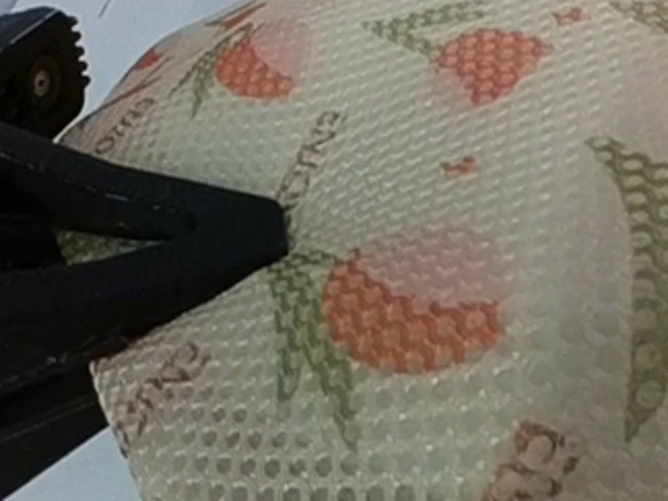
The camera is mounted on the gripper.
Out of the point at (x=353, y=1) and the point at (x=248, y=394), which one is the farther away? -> point at (x=353, y=1)
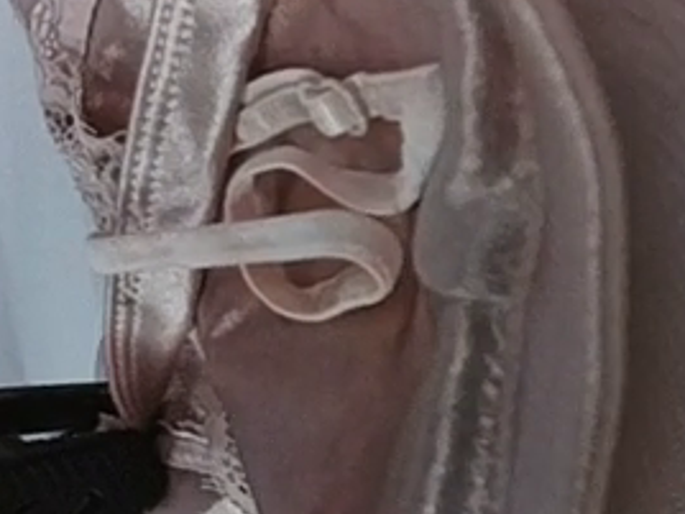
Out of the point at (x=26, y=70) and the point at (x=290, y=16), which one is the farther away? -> point at (x=26, y=70)
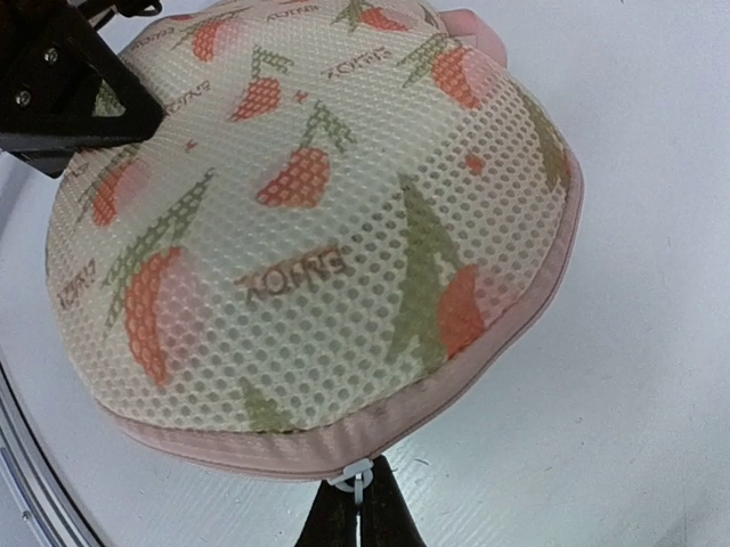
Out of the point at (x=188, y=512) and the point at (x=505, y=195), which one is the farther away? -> point at (x=188, y=512)
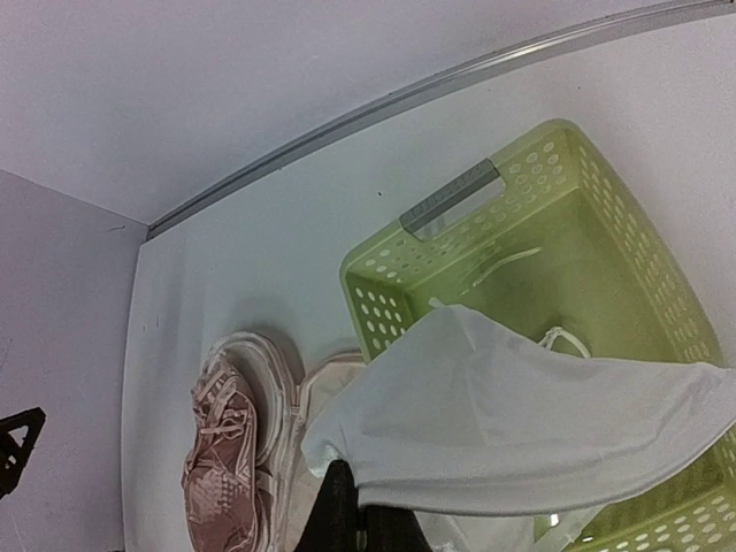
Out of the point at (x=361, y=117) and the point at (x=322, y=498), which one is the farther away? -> point at (x=361, y=117)
